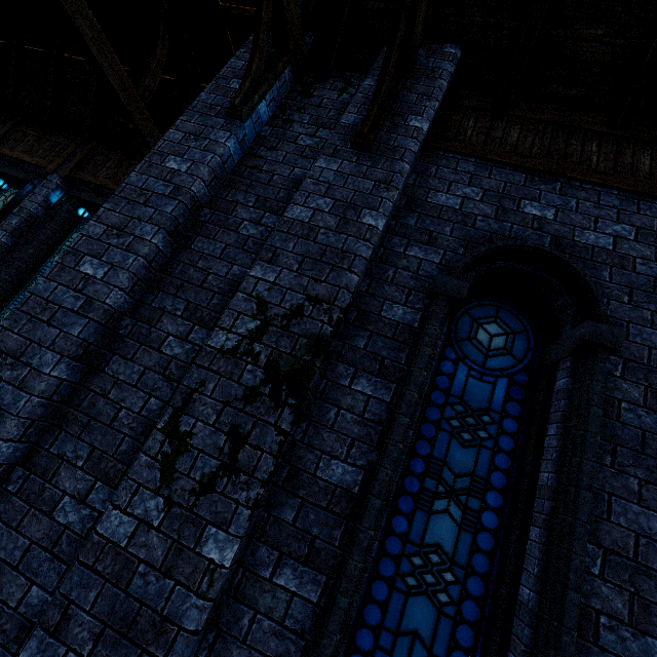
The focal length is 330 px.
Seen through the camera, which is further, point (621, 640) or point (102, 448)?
point (102, 448)

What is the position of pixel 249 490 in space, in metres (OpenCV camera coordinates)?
(-0.55, 1.14, 2.32)

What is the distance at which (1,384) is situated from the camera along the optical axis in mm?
2770

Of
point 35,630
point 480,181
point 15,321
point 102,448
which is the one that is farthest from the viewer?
point 480,181

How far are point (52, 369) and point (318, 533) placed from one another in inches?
102

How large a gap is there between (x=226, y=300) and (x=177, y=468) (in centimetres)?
158

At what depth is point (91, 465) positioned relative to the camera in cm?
274

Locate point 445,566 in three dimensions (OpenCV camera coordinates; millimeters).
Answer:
(947, 1932, 2670)

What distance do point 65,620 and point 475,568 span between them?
2918 mm

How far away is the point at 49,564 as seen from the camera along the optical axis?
2.47 metres

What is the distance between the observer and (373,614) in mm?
2576

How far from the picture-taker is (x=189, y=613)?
2061 mm

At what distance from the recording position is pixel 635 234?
10.8 feet

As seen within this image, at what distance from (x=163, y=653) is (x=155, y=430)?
134 centimetres

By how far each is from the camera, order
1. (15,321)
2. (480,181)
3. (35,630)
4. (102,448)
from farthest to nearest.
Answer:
(480,181) → (15,321) → (102,448) → (35,630)

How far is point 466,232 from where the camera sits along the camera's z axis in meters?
3.43

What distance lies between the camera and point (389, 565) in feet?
8.85

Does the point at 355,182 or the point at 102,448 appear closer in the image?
the point at 102,448

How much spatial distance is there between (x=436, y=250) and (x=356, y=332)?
4.01 feet

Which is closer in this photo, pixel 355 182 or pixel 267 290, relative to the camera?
pixel 267 290

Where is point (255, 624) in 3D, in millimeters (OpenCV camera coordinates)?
(-501, 2023, 2244)

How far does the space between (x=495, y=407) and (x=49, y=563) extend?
3.89 meters

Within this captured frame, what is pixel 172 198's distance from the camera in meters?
3.50
